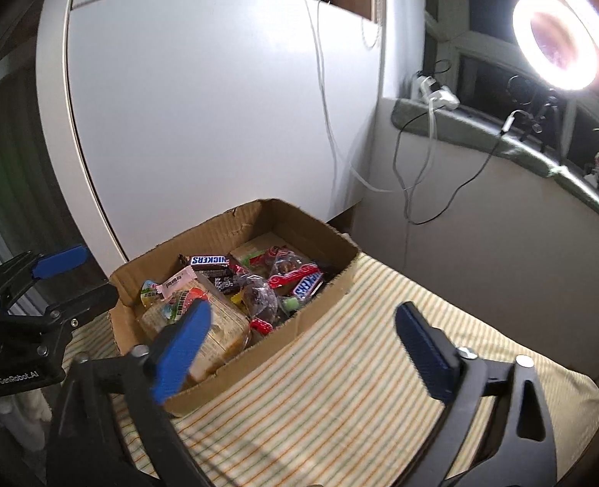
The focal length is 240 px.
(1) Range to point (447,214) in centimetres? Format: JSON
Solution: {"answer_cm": 51.1}
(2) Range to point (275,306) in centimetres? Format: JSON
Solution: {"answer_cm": 22.7}
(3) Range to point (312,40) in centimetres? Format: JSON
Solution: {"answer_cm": 29.7}
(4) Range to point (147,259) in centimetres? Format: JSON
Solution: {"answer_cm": 24.3}
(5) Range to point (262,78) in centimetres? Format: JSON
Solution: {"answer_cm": 28.8}
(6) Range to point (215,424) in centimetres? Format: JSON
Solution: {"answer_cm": 15.9}
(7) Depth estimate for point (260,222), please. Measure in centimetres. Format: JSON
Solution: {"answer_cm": 34.8}
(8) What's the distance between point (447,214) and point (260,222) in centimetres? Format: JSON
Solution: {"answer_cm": 46.3}
